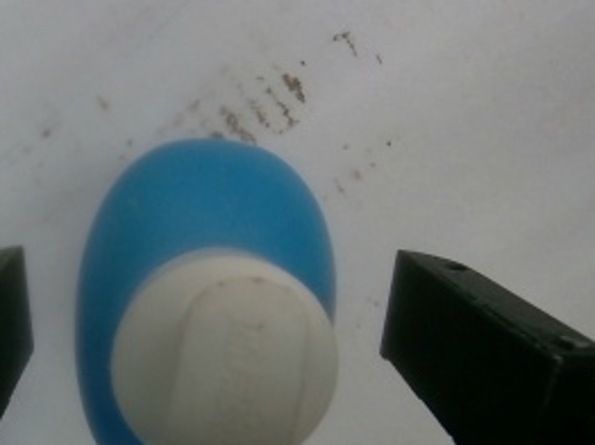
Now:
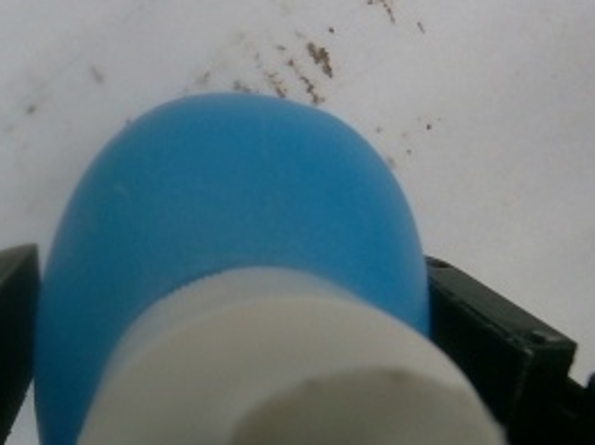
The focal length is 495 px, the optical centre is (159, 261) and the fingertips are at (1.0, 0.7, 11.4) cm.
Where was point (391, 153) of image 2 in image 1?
[357, 166]
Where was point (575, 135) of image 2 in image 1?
[515, 149]
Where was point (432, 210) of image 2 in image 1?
[394, 214]
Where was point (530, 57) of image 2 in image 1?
[473, 84]
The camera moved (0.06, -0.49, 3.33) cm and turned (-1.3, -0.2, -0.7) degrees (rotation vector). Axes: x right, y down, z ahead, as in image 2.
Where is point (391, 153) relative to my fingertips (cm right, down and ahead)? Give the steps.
Match in image 1: (357, 166)
Lens distortion: small
Corrected for the turn = (357, 166) rotated by (1.3, 0.2, 0.7) degrees = (361, 157)
Parallax in x = 361 - 391 = -30 px
Pixels from centre = 361 - 159 = 202 px
Depth = (focal length * move right - pixels from centre * move ahead) / parallax = (495 * 0.06 - 202 * 3.33) / (-30) = (29.7 - 672.66) / (-30) = -642.96 / (-30) = 21.4 cm
Right of the camera = (x - centre x) * depth / focal length = (391 - 159) * 21.4 / 495 = 10.0 cm
Down from the camera = (y - centre y) * depth / focal length = (153 - 261) * 21.4 / 495 = -4.7 cm
Offset = (right, down, depth) - fingertips = (10.0, -4.7, 21.4) - (1.0, 0.7, 11.4) = (9.0, -5.4, 10.0) cm
Is that point where the fingertips would close? no
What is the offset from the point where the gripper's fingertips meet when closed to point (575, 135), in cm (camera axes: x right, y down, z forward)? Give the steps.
Match in image 1: (515, 149)
Lens distortion: small
Corrected for the turn = (515, 149) rotated by (1.3, 0.2, 0.7) degrees = (521, 141)
Parallax in x = 521 - 575 = -54 px
Pixels from centre = 521 - 159 = 362 px
Depth = (focal length * move right - pixels from centre * move ahead) / parallax = (495 * 0.06 - 362 * 3.33) / (-54) = (29.7 - 1205.46) / (-54) = -1175.76 / (-54) = 21.8 cm
Right of the camera ≈ 18.5 cm
Down from the camera ≈ -5.7 cm
Offset = (right, down, depth) - fingertips = (18.5, -5.7, 21.8) - (1.0, 0.7, 11.4) = (17.5, -6.4, 10.4) cm
Is that point where the fingertips would close? no
